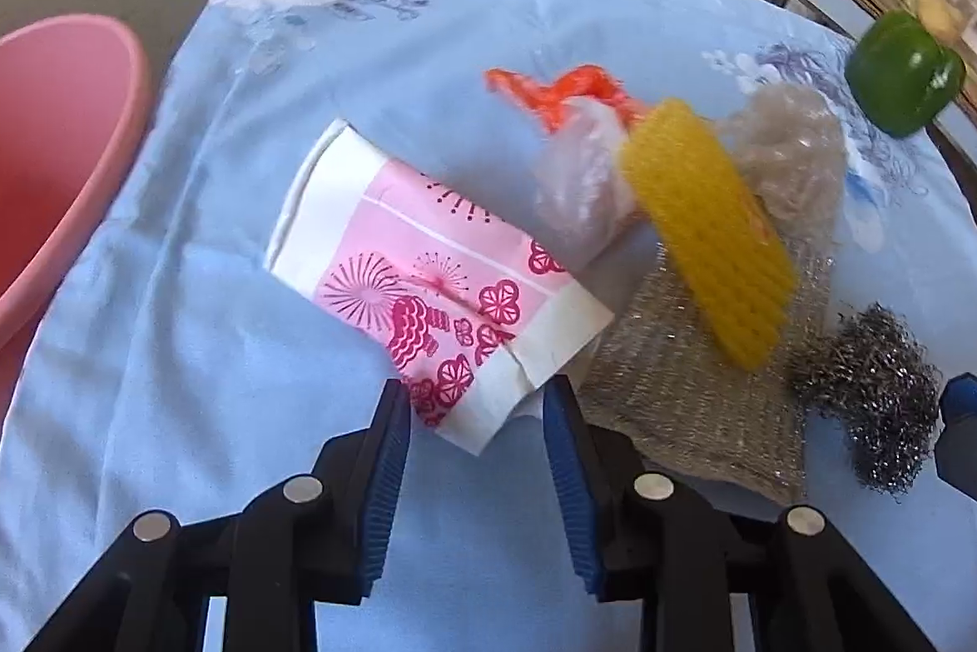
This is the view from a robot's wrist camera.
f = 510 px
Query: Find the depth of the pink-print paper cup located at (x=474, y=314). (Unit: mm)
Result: It's roughly 124 millimeters from the lens.
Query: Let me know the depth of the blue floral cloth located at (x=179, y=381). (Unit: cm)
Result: It's roughly 12.6 centimeters from the lens.
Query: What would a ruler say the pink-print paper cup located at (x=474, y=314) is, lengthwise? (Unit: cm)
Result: around 8.2 centimeters
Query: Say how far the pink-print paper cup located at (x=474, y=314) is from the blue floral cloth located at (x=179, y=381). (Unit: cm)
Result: About 8.7 centimeters.
